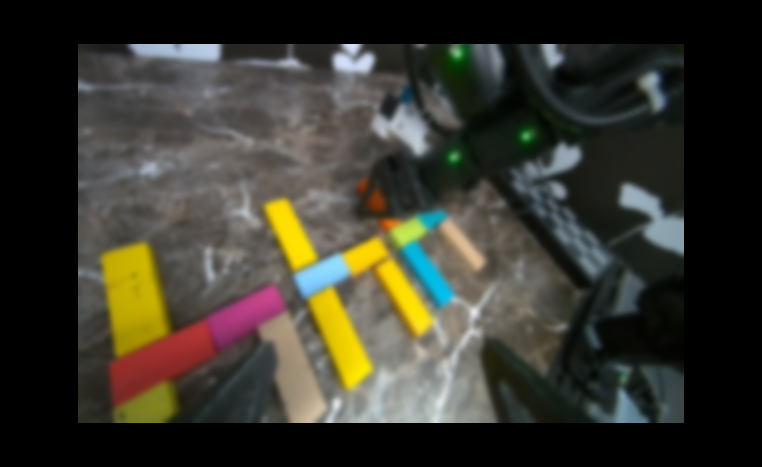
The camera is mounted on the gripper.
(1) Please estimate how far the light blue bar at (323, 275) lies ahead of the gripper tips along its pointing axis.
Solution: 5.2 inches.
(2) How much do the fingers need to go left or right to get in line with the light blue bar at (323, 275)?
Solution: Left: 2.4 inches.
